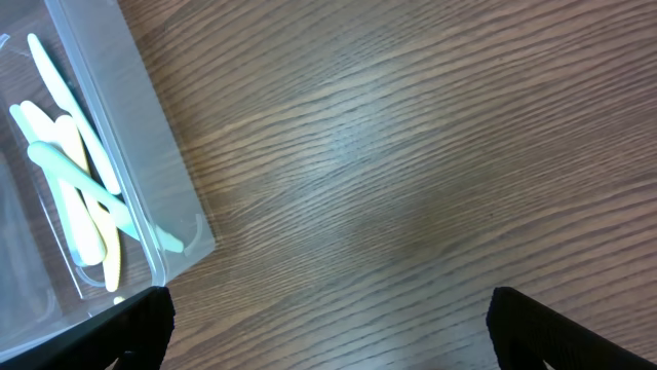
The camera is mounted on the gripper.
**Question:** How far does the camera sit from the point at (45,315)?
**Answer:** Roughly 0.344 m.

**Question:** distance from camera to the point at (523,120)?
**Answer:** Roughly 0.261 m.

**Question:** Work out how far the point at (336,87) is from the camera's viewpoint.
**Answer:** Roughly 0.285 m.

**Question:** How far away from the viewer does the point at (155,68) sit?
**Answer:** Roughly 0.311 m.

**Question:** Please tell me the depth of the point at (161,260) as seen from the camera.
**Answer:** Roughly 0.210 m.

**Question:** Which of the two, the point at (163,297) or the point at (438,131), is further from the camera?
**Answer:** The point at (438,131).

